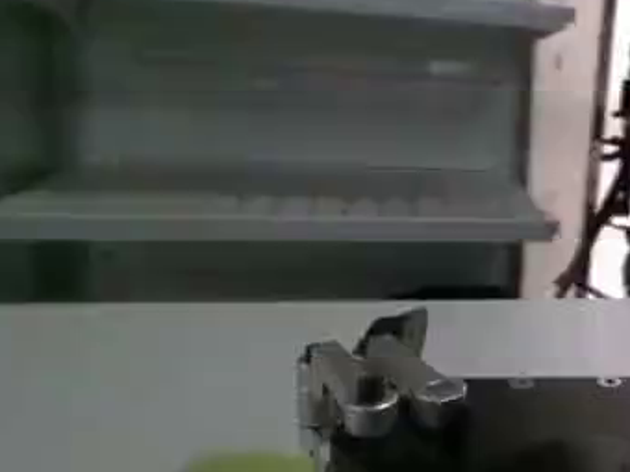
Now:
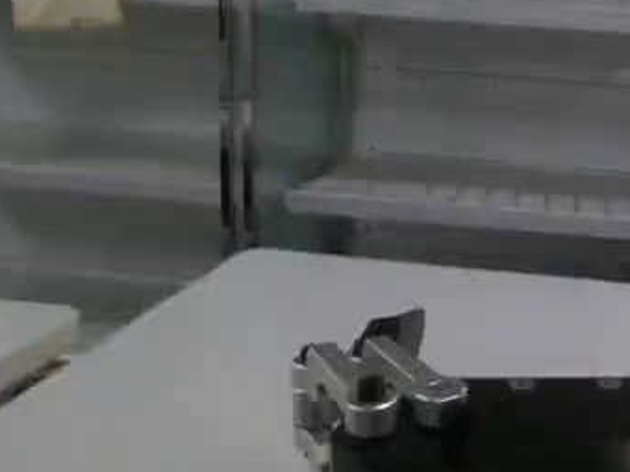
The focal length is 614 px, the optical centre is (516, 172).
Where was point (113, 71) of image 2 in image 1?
out of view
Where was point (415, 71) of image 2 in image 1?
[156, 60]
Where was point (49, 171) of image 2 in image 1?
out of view
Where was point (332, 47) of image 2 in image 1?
[33, 29]
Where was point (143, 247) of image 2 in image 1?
out of view
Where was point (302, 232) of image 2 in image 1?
out of view
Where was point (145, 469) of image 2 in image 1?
out of view
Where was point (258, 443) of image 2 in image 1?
out of view
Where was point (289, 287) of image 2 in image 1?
out of view
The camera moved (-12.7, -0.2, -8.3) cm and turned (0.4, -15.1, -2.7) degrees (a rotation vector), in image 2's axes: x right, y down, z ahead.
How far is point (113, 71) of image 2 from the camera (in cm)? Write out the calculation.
Match in image 1: out of view, so can't triangulate
Depth by eye ≈ 145.0 cm
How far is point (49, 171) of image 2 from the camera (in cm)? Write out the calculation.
Match in image 1: out of view, so can't triangulate
Depth by eye ≈ 112.7 cm
